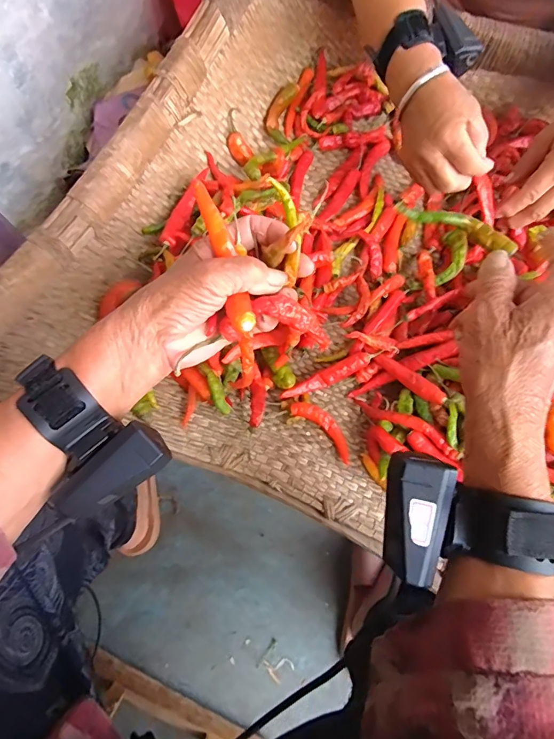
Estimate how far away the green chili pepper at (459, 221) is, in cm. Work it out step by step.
Edges: (400, 204), (517, 250)
Real size ≈ 9.1 cm
Apparent size = sqrt((517 - 400)^2 + (250 - 204)^2) = 126 px
Focal length ≈ 430 px
Distance from the camera = focal length * real size / apparent size = 430 * 9.1 / 126 = 31.1 cm
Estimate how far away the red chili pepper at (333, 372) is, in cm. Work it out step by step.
Edges: (283, 399), (374, 353)
Real size ≈ 10.5 cm
Apparent size = sqrt((374 - 283)^2 + (399 - 353)^2) = 102 px
Distance from the camera = focal length * real size / apparent size = 430 * 10.5 / 102 = 44.3 cm
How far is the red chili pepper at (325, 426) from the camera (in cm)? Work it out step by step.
Edges: (289, 404), (349, 459)
Real size ≈ 8.2 cm
Apparent size = sqrt((349 - 289)^2 + (459 - 404)^2) = 81 px
Distance from the camera = focal length * real size / apparent size = 430 * 8.2 / 81 = 43.5 cm
